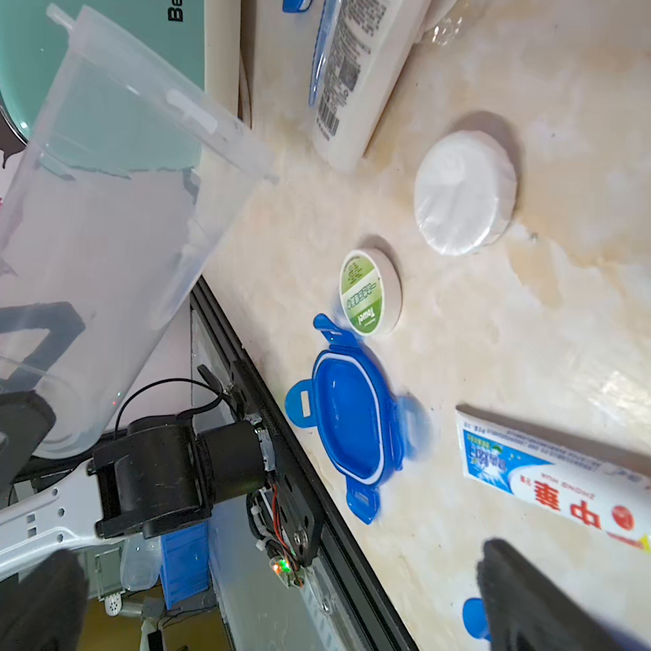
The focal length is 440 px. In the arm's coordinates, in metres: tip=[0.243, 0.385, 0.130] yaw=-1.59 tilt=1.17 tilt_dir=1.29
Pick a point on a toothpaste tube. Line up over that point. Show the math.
Toothpaste tube: pixel (599, 494)
Going straight down, the gripper lands at: (605, 461)
Gap right in the image ≈ 0.003 m
Gap up in the image ≈ -0.008 m
Image right, in the arm's axes = (cos(yaw), sin(yaw)) = (cos(-1.59), sin(-1.59)) = (-0.019, -1.000)
Image up, in the arm's axes = (-sin(yaw), cos(yaw)) = (1.000, -0.019)
Move = gap right · image right + gap up · image up = 0.003 · (-0.019, -1.000) + (-0.008) · (1.000, -0.019) = (-0.008, -0.003) m
New position = tip + move = (0.243, 0.385) + (-0.008, -0.003) = (0.235, 0.382) m
Length of the move = √((-0.008)² + (-0.003)²) = 0.009 m
Lined up before the move (within 0.02 m)? 0.009 < 0.02, so yes
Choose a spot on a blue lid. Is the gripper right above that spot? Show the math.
Blue lid: pixel (342, 402)
Going straight down, the gripper lands at: (605, 461)
Gap right in the image ≈ -0.167 m
Gap up in the image ≈ -0.047 m, ignoring height (the point only appears above the landing spot because of the viewpoint)
Image right, in the arm's axes = (cos(yaw), sin(yaw)) = (cos(-1.59), sin(-1.59)) = (-0.019, -1.000)
Image up, in the arm's axes = (-sin(yaw), cos(yaw)) = (1.000, -0.019)
Move = gap right · image right + gap up · image up = -0.167 · (-0.019, -1.000) + (-0.047) · (1.000, -0.019) = (-0.044, 0.168) m
New position = tip + move = (0.243, 0.385) + (-0.044, 0.168) = (0.199, 0.553) m
Length of the move = √((-0.044)² + 0.168²) = 0.174 m
Lined up (within 0.02 m)? 0.174 ≥ 0.02, so no
